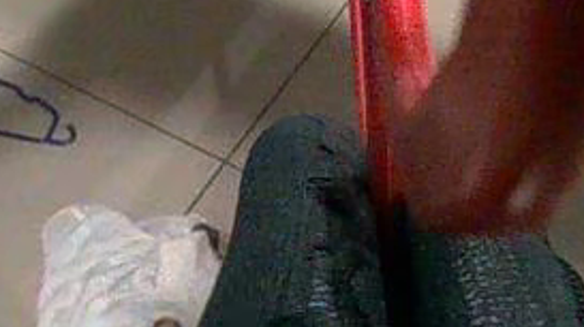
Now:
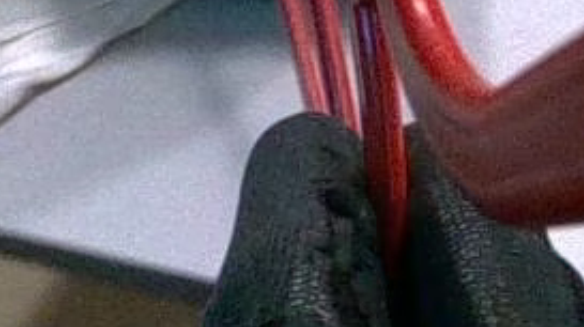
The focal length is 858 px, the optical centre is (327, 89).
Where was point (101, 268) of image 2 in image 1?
out of view
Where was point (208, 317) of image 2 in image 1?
on the gripper
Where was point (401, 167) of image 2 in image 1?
on the gripper
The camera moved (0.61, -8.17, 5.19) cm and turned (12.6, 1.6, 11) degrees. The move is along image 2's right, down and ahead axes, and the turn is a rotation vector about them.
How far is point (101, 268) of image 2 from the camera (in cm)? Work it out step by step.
Same point in image 1: out of view, so can't triangulate
Estimated depth ≈ 29.3 cm
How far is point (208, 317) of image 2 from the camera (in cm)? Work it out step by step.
Same point in image 1: it moves with the camera, so can't triangulate
Estimated depth ≈ 6.8 cm
